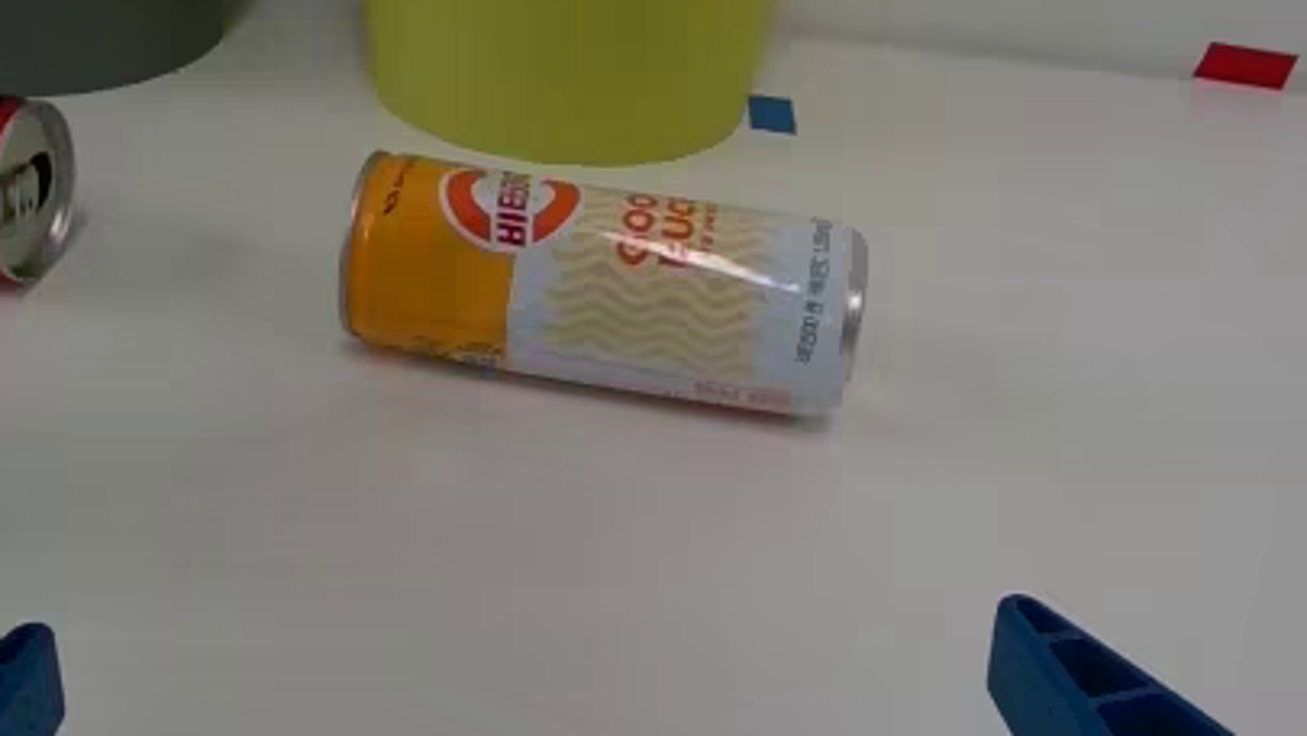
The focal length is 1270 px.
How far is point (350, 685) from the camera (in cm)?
25.3
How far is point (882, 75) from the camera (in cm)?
57.2
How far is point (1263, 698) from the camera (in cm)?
26.8
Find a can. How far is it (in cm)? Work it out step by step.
Location: (517, 272)
Endpoints: (347, 244), (860, 327)
Size in the image = sqrt((860 - 347)**2 + (327 - 244)**2) = 520 px
True size ~ 13.1 cm
Depth = focal length * true size / size in the image = 1270 * 13.1 / 520 = 32.0 cm
